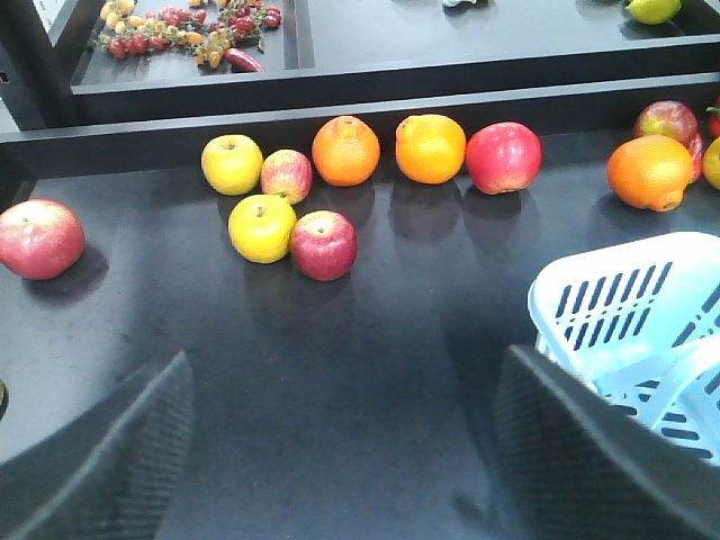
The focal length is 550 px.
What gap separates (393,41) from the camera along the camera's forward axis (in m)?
1.014

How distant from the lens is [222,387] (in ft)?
1.828

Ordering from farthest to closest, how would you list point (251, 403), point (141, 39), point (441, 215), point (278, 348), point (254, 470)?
point (141, 39), point (441, 215), point (278, 348), point (251, 403), point (254, 470)

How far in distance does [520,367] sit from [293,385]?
0.470 meters

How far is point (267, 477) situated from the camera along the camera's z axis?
496mm

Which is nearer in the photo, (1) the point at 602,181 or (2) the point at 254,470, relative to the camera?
(2) the point at 254,470

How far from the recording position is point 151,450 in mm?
95

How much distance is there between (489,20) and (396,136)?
46.9 centimetres

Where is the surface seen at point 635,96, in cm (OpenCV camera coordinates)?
(40.2, -20.8, 78.2)

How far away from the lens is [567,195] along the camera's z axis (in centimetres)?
73.1

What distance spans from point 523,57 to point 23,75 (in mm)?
683

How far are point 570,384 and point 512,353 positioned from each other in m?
0.016

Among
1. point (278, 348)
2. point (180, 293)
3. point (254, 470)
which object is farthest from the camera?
point (180, 293)

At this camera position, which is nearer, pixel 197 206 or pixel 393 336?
pixel 393 336

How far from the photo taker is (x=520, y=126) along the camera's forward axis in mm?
689

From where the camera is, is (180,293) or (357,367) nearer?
(357,367)

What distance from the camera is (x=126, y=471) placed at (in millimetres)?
85

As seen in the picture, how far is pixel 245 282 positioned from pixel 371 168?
8.84 inches

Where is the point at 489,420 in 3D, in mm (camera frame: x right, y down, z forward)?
(134, 162, 521)

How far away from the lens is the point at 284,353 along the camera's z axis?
58.1 centimetres

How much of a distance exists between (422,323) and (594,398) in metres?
0.512

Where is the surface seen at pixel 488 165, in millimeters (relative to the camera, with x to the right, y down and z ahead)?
(175, -97, 685)

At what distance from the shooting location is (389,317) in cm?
60.8
